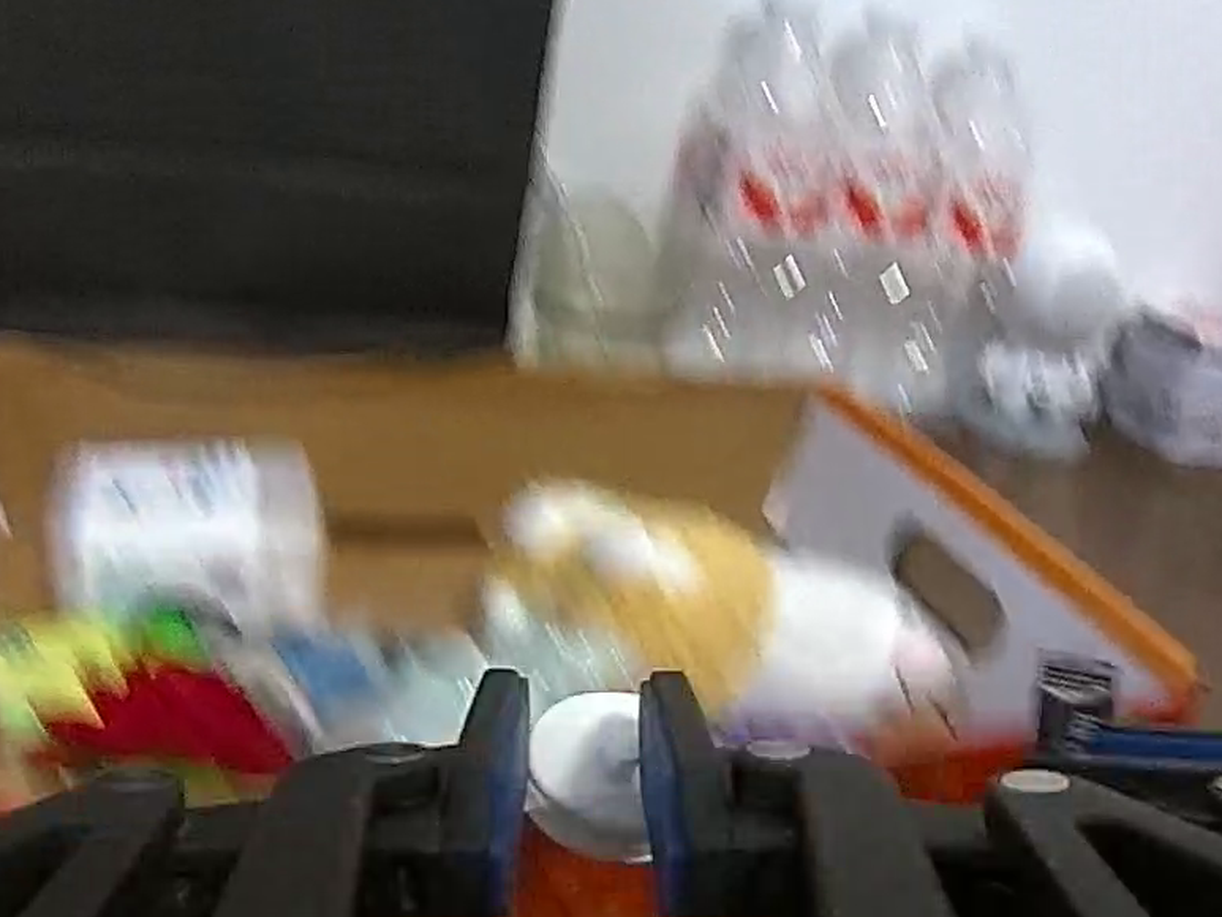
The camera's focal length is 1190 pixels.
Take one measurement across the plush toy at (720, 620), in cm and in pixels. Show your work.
Actual size ≈ 14.2 cm
Edge pixels: (498, 549), (953, 696)
Size in pixels = √((953 − 498)² + (696 − 549)²) = 478 px
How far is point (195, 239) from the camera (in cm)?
44.5
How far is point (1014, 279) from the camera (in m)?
0.639
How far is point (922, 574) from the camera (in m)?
0.400
